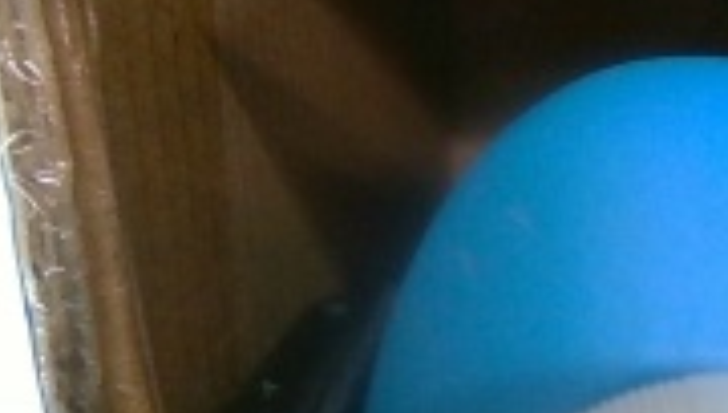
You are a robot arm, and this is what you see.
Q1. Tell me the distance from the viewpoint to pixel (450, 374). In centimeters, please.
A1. 6.9 centimetres

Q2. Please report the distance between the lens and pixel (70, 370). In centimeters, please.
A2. 6.6 centimetres

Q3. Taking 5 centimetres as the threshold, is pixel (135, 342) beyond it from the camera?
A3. yes

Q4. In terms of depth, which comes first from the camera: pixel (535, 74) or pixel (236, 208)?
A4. pixel (236, 208)

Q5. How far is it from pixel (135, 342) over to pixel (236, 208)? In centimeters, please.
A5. 1.9 centimetres

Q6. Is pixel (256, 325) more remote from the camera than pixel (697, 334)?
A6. yes

